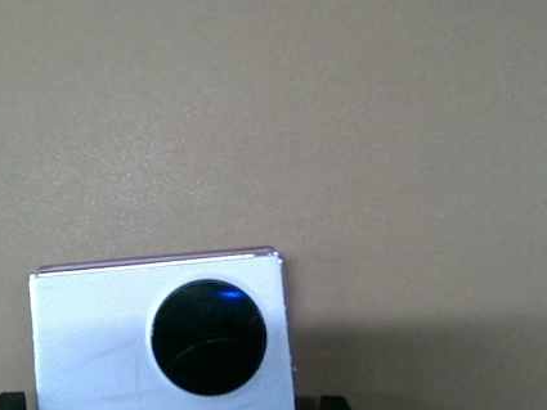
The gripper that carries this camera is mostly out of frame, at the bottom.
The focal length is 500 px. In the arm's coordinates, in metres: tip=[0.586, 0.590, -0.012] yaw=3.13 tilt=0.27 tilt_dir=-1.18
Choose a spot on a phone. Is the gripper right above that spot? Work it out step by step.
Phone: pixel (98, 405)
Going straight down, the gripper lands at: (177, 407)
Error right in the image ≈ -0.017 m
Error up in the image ≈ 0.007 m
Image right, in the arm's axes = (cos(yaw), sin(yaw)) = (cos(3.13), sin(3.13)) = (-1.000, 0.012)
Image up, in the arm's axes = (-sin(yaw), cos(yaw)) = (-0.012, -1.000)
Move = error right · image right + error up · image up = -0.017 · (-1.000, 0.012) + 0.007 · (-0.012, -1.000) = (0.017, -0.007) m
New position = tip + move = (0.586, 0.590) + (0.017, -0.007) = (0.603, 0.583) m
Length of the move = √(0.017² + (-0.007)²) = 0.018 m
Lined up (within 0.02 m)? 0.018 < 0.02, so yes
